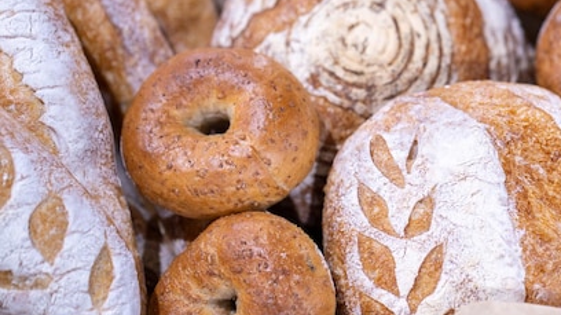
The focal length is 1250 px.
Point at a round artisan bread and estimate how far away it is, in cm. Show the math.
Pixel: (370, 22)
Edges: (216, 28), (516, 19)
Span in pixels = √((516 − 216)² + (28 − 19)²) = 300 px
Actual span ≈ 18.0 cm
Distance from the camera = focal length × actual span / span in pixels = 1250 × 18.0 / 300 = 75.0 cm
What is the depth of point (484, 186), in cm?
65.1
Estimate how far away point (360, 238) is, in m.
0.662
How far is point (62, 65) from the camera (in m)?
0.657
